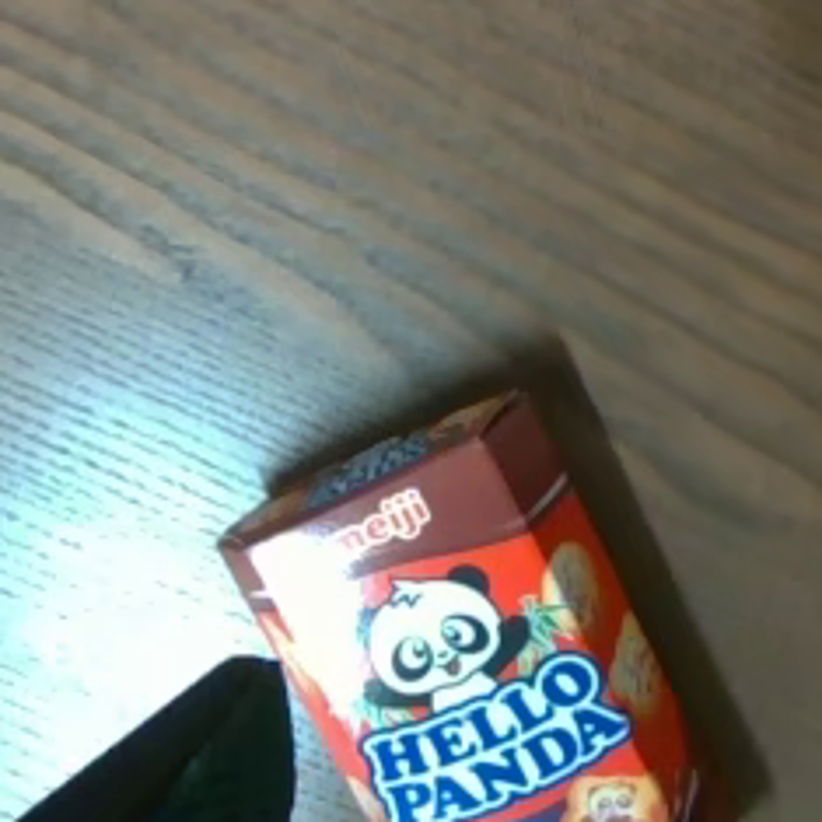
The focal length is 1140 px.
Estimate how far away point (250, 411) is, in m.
0.28
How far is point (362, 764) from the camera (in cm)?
25.4
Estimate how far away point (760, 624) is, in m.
0.29
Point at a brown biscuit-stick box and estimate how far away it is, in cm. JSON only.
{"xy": [424, 571], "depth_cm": 24.5}
